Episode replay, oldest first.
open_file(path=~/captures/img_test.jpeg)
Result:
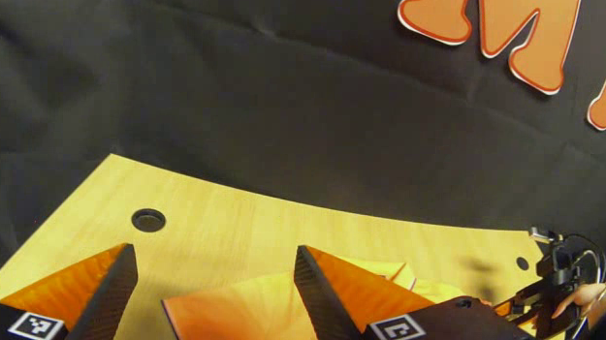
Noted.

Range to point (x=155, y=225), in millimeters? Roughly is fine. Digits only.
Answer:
441
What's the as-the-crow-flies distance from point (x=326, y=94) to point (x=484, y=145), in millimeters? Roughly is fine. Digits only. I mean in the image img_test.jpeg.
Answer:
329
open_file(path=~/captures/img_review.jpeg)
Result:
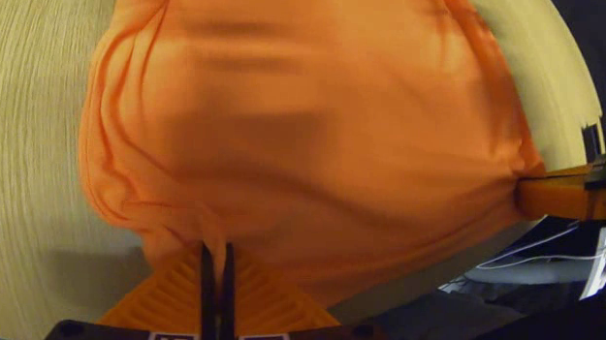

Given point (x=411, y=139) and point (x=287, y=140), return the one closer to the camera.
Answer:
point (x=287, y=140)
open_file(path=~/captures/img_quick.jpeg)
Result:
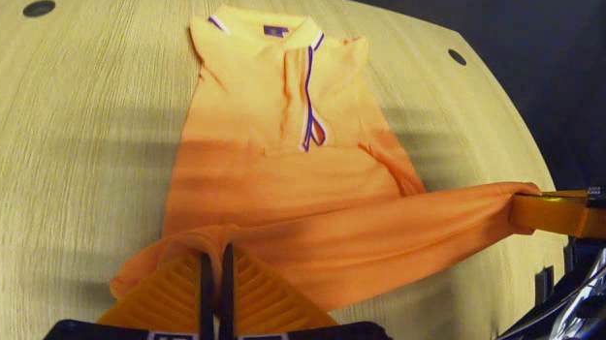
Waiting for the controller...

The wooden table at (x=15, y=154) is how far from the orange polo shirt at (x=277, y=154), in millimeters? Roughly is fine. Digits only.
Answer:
270
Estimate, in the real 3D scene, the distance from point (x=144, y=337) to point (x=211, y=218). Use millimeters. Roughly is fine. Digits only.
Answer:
197
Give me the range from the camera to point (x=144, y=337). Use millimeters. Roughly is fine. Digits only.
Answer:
67
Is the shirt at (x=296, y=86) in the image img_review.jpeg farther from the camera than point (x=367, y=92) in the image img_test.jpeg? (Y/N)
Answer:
N
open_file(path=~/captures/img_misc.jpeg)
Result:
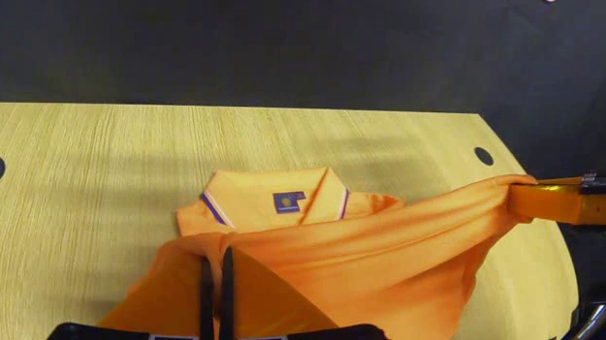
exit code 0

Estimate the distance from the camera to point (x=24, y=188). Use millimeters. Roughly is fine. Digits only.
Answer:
251
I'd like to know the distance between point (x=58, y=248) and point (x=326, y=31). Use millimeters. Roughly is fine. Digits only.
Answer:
433
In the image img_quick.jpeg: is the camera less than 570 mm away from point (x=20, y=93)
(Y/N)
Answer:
Y
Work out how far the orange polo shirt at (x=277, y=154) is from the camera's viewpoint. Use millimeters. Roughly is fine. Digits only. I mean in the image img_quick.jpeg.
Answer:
316
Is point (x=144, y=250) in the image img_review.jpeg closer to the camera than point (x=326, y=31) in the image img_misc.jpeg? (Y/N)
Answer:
Y
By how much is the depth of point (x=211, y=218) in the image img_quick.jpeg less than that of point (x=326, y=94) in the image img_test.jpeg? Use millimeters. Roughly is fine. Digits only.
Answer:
212
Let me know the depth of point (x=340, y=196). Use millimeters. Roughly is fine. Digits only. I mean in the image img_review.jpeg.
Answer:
183
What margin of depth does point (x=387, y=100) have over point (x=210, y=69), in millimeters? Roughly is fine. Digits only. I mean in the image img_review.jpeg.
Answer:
42
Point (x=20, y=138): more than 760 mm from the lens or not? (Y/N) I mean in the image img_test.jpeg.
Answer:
N
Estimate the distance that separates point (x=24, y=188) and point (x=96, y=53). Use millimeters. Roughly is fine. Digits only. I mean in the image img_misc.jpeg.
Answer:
218
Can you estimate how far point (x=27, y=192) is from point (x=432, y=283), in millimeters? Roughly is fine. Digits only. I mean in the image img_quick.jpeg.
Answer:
422
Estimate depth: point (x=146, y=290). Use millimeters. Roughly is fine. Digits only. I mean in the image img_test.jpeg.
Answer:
345
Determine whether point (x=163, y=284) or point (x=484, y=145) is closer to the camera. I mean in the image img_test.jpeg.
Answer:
point (x=163, y=284)
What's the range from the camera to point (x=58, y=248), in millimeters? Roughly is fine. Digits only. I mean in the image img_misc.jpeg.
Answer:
231
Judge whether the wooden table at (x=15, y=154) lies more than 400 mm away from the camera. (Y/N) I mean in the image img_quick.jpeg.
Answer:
N
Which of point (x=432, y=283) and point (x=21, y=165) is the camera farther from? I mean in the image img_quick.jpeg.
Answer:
point (x=432, y=283)
